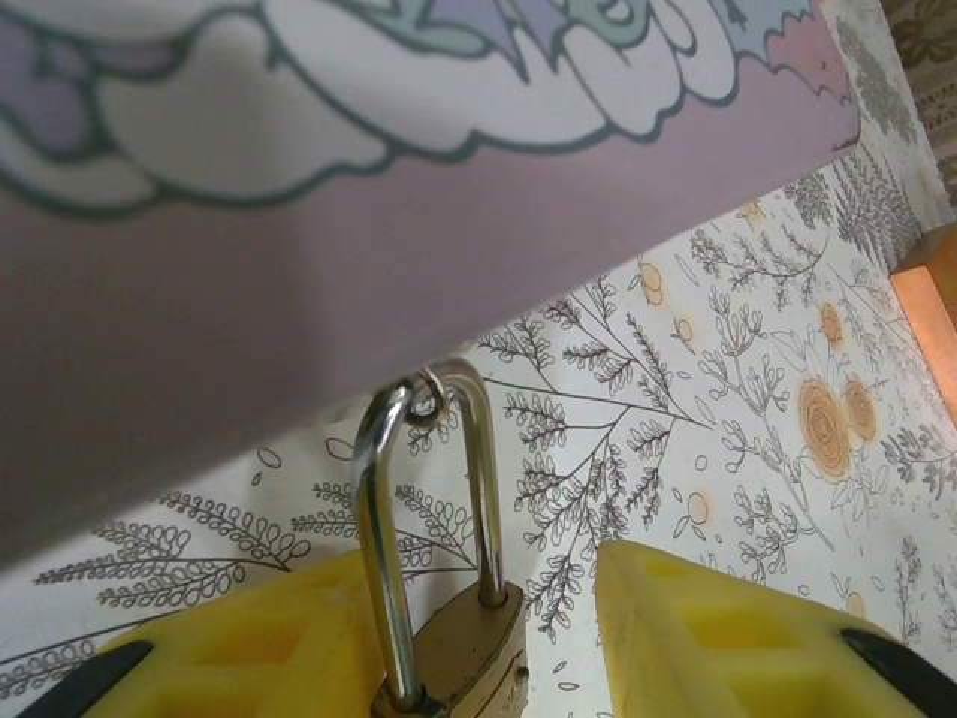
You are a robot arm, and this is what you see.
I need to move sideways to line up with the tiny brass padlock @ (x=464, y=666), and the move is 0.4 centimetres left.
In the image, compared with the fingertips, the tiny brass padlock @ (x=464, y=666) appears lower.
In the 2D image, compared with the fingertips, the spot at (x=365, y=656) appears lower.
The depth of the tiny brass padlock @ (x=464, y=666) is 8.2 centimetres.
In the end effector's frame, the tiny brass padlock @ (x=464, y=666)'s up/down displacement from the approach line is 0.3 centimetres down.
